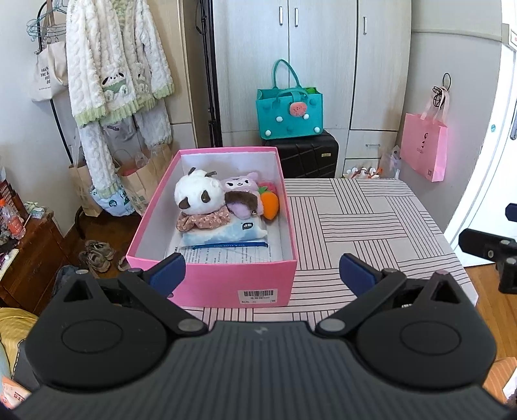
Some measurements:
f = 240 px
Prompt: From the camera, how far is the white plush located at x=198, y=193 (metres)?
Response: 0.367 metres, roughly.

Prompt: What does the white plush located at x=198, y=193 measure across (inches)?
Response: Just about 3.2 inches.

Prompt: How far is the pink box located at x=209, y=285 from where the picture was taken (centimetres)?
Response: It's about 27.6 centimetres away.

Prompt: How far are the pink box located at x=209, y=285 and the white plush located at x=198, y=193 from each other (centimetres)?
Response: 15.0 centimetres or so.

